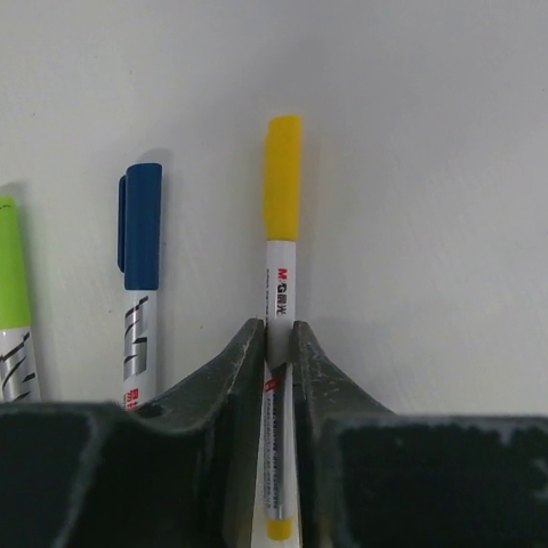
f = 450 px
In standard image coordinates, is the x value of the lime green cap located at (2,263) less than half the image width?
Yes
If this image were split down the middle into two tiles, which tile would hold the dark blue cap located at (142,223), left or right?
Left
Suppose someone pokes the dark blue cap located at (142,223) so it slides right in the picture; does it go away from the centre or toward the centre of the frame?
Toward the centre
If tape were laid horizontally from the left edge of the picture, which would it reach only using more tape, the yellow cap located at (282,176) or the lime green cap located at (2,263)?
The yellow cap
Scanning the photo from top to bottom, which of the yellow cap located at (282,176) or the lime green cap located at (2,263) would you reach first?
The yellow cap
